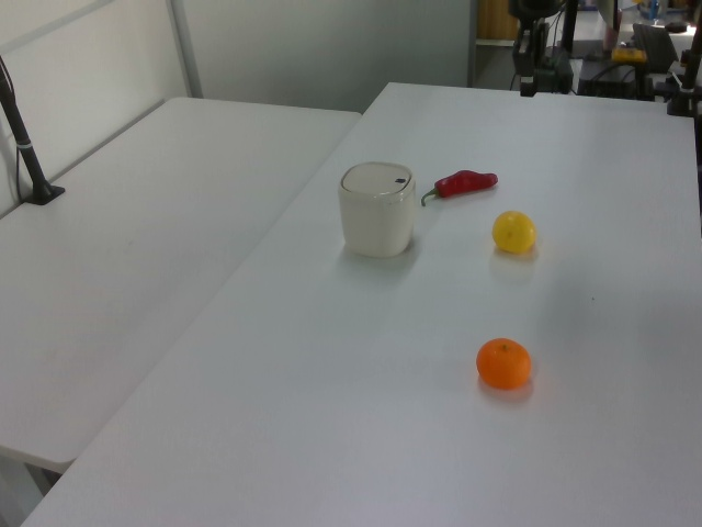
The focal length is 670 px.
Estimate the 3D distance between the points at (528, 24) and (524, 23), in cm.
0.5
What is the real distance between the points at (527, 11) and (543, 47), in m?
0.08
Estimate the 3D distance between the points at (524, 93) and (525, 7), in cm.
14.1
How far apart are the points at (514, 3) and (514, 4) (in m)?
0.002
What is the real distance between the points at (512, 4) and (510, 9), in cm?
0.9
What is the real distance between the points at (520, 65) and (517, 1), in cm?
8.9
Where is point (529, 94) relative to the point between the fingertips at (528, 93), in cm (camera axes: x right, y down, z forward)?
-0.1, 0.4, -0.9
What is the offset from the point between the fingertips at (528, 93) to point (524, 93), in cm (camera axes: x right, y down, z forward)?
-0.8, 0.3, -1.3
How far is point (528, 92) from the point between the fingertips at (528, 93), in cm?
1.8
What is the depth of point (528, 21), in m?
0.95
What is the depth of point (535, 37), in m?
0.97
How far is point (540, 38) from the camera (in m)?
0.98
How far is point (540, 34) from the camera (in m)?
0.97
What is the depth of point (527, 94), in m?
1.05
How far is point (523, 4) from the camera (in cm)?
94.4
